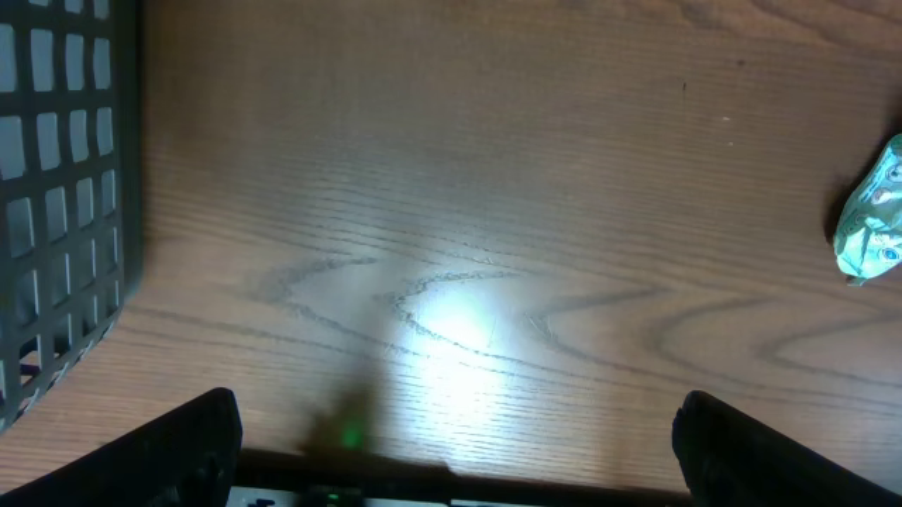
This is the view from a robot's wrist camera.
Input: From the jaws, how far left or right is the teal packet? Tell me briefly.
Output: Looks like 272 mm right.
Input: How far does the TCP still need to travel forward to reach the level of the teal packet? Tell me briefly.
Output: Approx. 205 mm.
